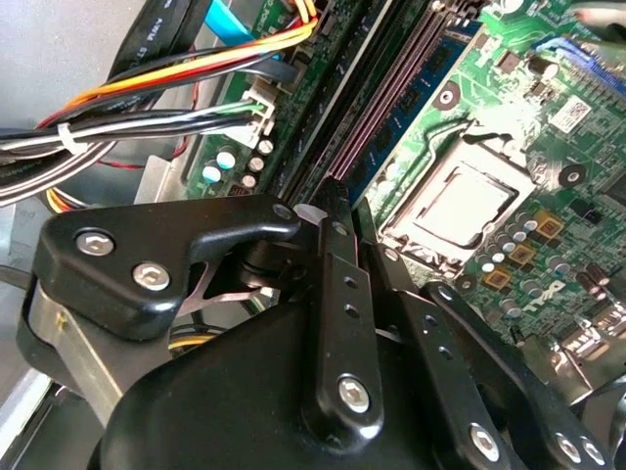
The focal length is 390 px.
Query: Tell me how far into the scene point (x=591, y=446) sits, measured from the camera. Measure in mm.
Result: Estimated at 85 mm.
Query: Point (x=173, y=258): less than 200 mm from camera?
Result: yep
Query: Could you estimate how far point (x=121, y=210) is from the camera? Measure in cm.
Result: 8.5 cm from the camera.
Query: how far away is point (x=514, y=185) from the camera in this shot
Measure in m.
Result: 0.175 m from the camera.
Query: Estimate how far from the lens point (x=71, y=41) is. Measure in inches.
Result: Around 6.4 in.
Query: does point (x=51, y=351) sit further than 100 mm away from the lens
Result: nope
